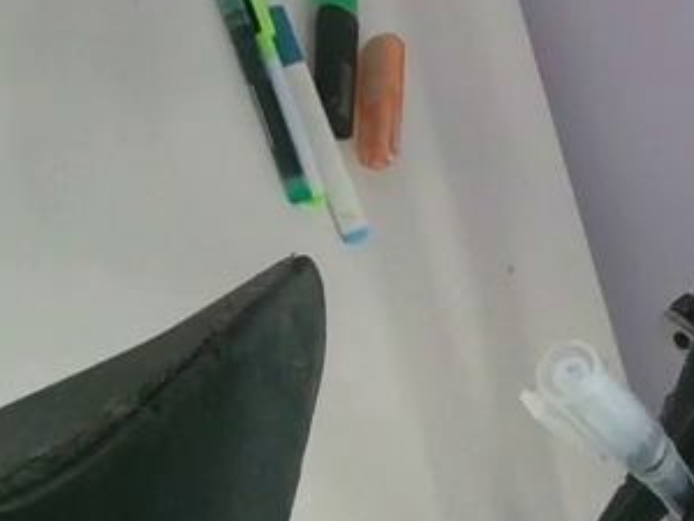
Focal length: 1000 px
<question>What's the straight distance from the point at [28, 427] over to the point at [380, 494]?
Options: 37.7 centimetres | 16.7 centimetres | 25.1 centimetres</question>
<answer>37.7 centimetres</answer>
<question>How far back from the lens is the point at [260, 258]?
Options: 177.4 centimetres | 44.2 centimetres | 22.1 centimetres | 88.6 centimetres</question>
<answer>44.2 centimetres</answer>
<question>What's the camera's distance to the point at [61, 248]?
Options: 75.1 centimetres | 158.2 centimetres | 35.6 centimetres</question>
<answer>35.6 centimetres</answer>
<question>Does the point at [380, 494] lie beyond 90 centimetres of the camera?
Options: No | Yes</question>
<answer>No</answer>
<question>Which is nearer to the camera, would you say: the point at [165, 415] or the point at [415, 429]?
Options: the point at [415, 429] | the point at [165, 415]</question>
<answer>the point at [165, 415]</answer>
